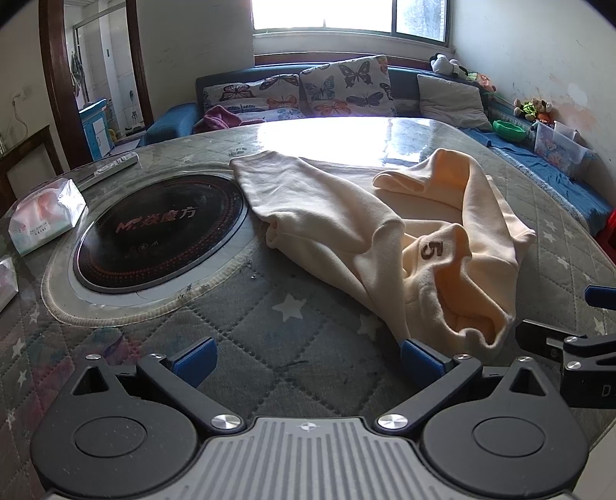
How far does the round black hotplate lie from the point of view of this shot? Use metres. About 0.288 m.
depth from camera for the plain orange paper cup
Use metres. Not in this picture.
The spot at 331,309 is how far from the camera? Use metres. About 0.205 m.
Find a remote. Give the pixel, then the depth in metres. 117,163, 0.423 m
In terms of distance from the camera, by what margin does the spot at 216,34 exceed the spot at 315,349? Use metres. About 1.121 m.
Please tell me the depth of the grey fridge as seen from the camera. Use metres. No grey fridge in view.
